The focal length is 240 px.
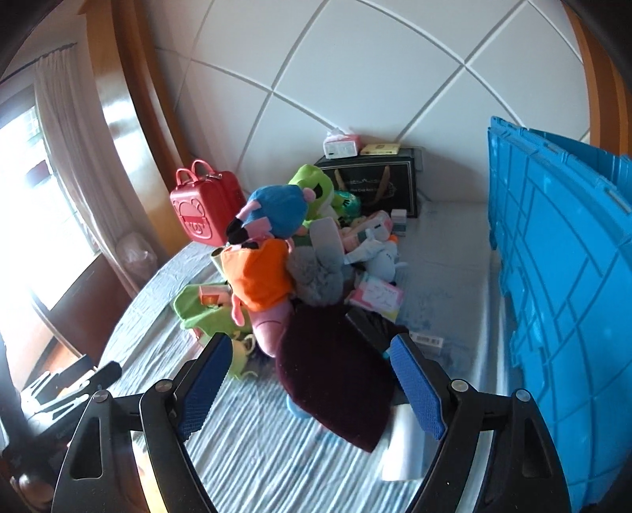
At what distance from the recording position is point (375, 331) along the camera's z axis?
313 mm

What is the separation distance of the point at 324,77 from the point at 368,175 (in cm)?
33.5

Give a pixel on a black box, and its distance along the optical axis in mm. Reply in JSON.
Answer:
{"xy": [371, 186], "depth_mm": 615}

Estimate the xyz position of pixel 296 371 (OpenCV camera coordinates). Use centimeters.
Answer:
(-2.2, 13.2, 28.2)

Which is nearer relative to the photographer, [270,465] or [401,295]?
[270,465]

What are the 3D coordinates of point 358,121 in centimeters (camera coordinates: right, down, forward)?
(12.8, -42.2, 61.4)

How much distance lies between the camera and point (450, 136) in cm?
52.5

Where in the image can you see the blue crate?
[565,284]

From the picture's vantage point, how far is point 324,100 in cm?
60.4

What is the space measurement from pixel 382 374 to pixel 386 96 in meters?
0.666

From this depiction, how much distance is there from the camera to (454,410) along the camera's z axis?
61 mm

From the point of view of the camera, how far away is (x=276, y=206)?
13.36 inches

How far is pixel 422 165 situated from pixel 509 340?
0.536 meters

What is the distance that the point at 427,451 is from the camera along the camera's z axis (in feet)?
0.639

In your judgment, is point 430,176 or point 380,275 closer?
point 380,275

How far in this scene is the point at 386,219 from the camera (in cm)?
50.2

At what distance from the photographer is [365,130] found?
0.624 metres

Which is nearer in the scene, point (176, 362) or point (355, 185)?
point (176, 362)

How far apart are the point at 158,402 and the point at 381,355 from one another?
29.3 cm
